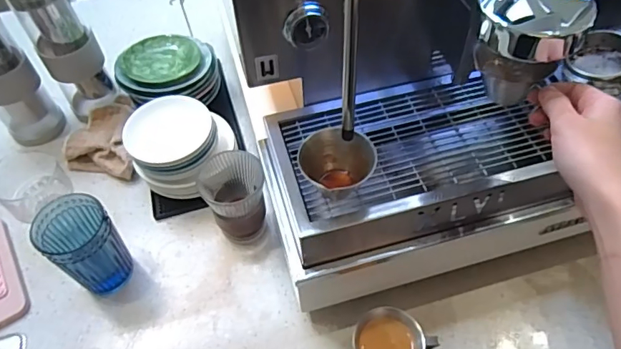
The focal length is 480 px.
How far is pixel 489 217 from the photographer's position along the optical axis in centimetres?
51.3

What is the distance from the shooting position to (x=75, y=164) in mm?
723

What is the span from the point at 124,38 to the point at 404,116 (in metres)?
0.626

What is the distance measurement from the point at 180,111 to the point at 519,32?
0.431 meters

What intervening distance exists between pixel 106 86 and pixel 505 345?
0.683 meters

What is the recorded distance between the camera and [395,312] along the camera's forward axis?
20.54 inches

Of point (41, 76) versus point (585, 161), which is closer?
point (585, 161)

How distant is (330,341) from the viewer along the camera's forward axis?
56.4 cm

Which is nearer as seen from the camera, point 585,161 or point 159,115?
point 585,161

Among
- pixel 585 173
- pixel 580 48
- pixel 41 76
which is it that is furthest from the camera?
pixel 41 76

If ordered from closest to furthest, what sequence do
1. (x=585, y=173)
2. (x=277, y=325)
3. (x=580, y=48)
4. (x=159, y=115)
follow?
(x=585, y=173) → (x=580, y=48) → (x=277, y=325) → (x=159, y=115)

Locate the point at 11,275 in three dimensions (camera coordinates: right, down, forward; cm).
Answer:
(-38.4, 13.0, 61.2)

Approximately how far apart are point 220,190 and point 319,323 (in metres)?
0.210

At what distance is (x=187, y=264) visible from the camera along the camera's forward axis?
632 mm

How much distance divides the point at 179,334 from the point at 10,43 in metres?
0.467

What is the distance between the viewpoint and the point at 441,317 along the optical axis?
0.577 meters

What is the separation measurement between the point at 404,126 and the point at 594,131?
0.216m

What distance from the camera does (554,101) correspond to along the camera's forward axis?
0.394 meters

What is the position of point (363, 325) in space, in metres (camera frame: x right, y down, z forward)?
(0.059, 0.166, 0.527)

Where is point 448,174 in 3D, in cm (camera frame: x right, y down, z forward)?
(14.5, 0.0, 50.2)

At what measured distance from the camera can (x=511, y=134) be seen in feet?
1.733

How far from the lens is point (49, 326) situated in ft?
1.917

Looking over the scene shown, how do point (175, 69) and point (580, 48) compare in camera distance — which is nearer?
point (580, 48)
